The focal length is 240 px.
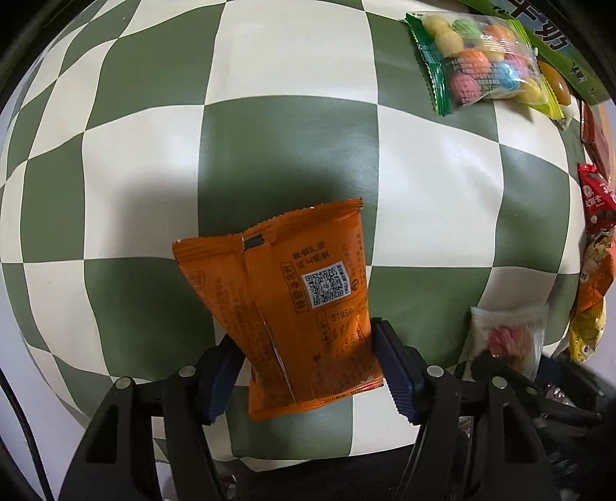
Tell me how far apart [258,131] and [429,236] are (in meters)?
0.082

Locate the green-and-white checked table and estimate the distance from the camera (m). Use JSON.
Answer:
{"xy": [285, 154], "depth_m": 0.081}

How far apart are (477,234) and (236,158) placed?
4.45 inches

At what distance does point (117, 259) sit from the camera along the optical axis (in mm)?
82

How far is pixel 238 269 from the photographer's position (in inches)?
3.15

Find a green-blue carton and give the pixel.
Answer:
(554, 42)

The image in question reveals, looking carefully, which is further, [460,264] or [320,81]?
[460,264]

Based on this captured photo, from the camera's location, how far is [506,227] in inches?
3.65

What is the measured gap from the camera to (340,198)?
8.7 cm

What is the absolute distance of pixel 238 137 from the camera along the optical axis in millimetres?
78

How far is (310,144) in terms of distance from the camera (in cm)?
8.1

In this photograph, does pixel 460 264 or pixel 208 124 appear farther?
pixel 460 264

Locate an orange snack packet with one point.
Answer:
(293, 305)

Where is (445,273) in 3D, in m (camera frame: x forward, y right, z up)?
(0.099, 0.065, -0.006)

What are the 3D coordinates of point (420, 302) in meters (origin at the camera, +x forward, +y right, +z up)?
(0.102, 0.052, -0.019)

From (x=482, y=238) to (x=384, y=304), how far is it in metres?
0.062

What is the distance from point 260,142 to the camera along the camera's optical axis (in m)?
0.079

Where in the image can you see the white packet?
(508, 339)

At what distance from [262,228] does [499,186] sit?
0.115 meters

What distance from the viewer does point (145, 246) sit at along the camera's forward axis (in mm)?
81

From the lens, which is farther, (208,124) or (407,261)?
(407,261)
